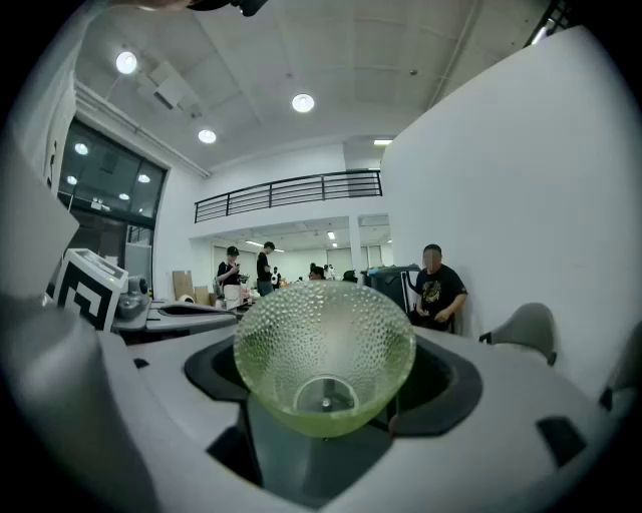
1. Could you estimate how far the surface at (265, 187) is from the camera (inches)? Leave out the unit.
163.8
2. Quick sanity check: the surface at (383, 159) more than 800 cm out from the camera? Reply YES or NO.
NO
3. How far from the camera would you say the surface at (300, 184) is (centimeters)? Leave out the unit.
404.5
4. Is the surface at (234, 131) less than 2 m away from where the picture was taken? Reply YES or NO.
NO
